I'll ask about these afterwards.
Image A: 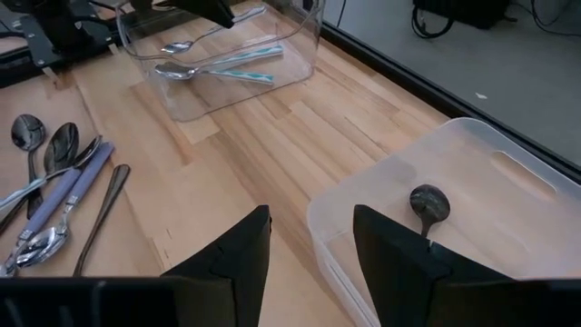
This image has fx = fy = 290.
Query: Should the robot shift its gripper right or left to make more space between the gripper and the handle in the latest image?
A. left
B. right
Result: B.
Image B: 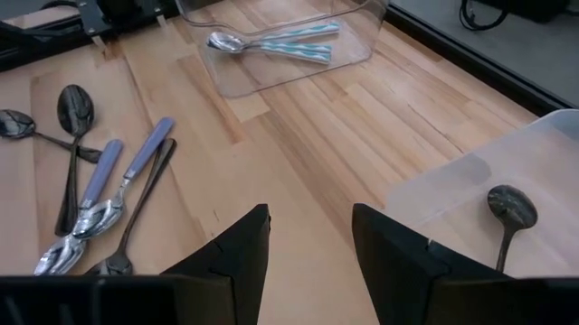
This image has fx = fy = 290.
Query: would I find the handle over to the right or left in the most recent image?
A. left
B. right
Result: A.
